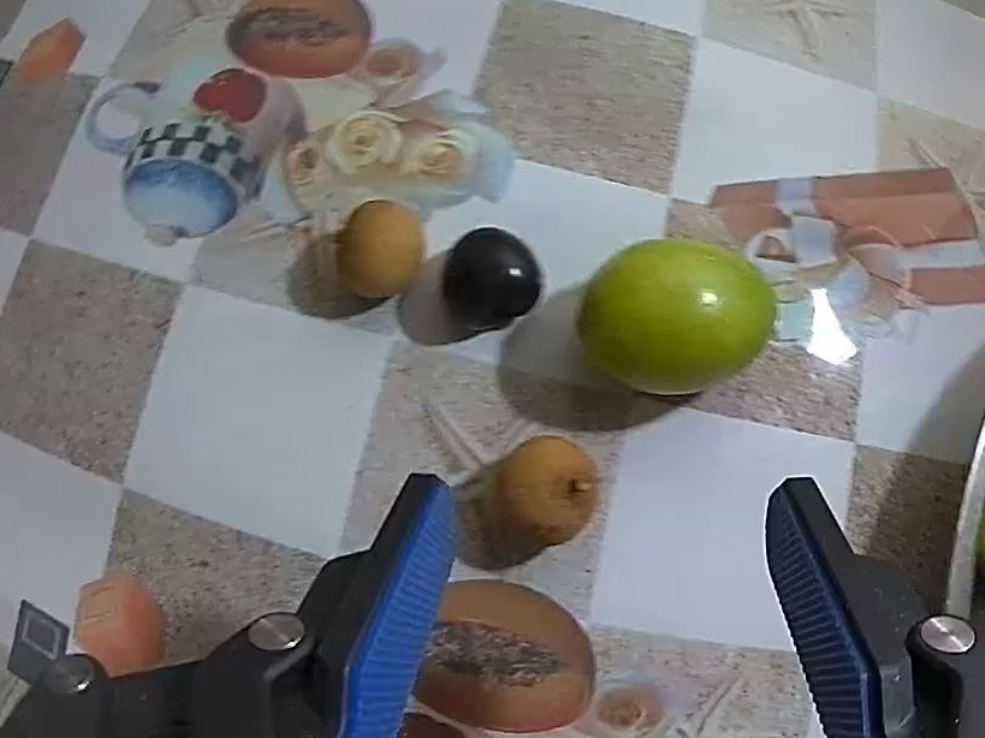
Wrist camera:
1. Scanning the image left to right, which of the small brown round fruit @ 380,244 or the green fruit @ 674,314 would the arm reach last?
the green fruit
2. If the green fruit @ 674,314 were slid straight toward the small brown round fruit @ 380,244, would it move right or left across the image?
left
